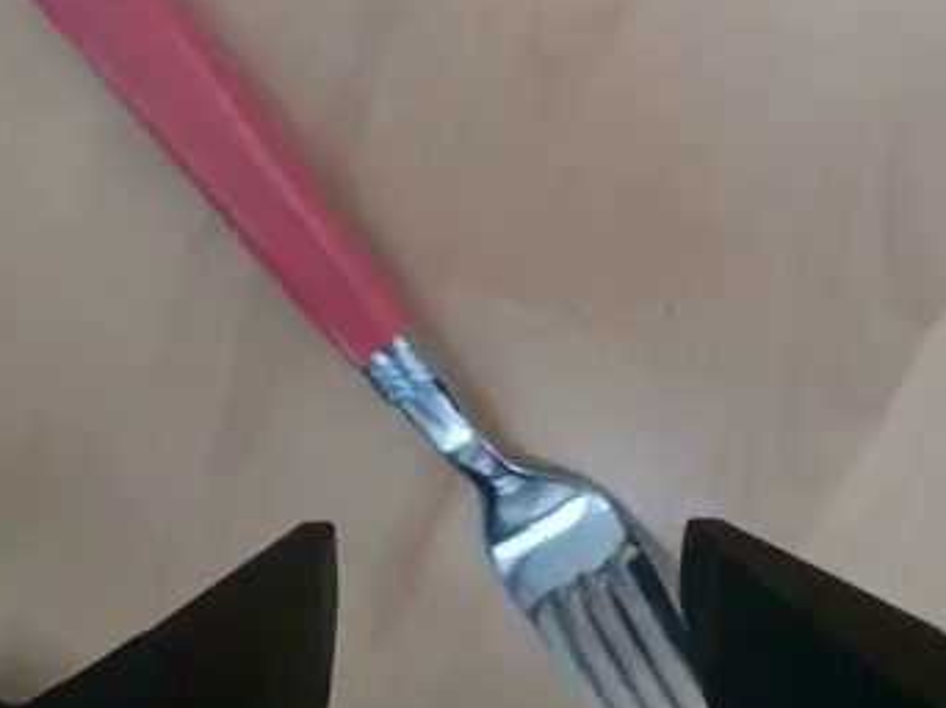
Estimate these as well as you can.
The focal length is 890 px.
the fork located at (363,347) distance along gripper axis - 6 cm
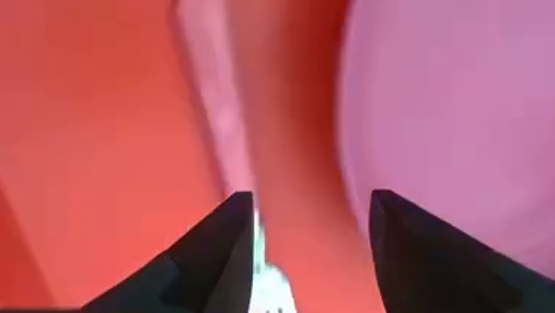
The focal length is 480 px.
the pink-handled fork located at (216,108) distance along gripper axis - 9 cm
